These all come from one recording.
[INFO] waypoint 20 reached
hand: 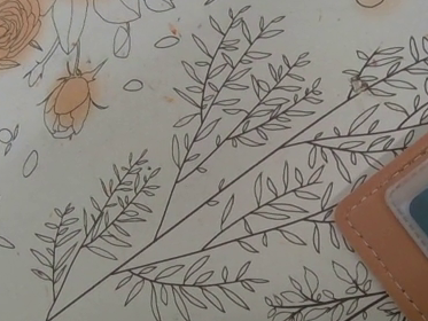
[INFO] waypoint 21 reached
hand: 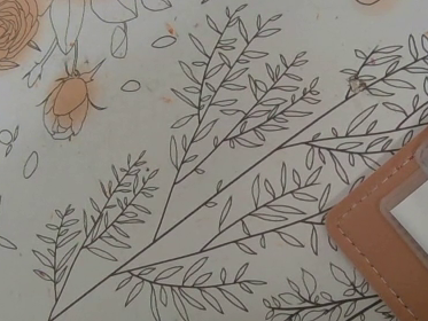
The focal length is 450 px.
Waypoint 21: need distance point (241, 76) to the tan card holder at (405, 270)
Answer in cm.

About 6.4 centimetres.

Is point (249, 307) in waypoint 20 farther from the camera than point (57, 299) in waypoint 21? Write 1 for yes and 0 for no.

0

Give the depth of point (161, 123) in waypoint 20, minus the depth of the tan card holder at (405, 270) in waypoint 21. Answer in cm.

3.2 centimetres.

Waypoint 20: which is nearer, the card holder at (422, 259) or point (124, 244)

The card holder at (422, 259).

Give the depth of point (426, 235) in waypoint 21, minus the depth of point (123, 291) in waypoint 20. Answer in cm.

-2.7 centimetres.

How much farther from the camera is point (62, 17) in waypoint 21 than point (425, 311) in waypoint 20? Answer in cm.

5.3 centimetres.

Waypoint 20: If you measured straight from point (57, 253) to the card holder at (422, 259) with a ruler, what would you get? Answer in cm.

About 9.9 centimetres.

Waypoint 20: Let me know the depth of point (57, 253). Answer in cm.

About 13.3 centimetres.

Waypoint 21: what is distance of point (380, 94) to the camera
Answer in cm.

About 10.7 centimetres.

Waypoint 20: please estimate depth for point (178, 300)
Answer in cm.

About 11.7 centimetres.

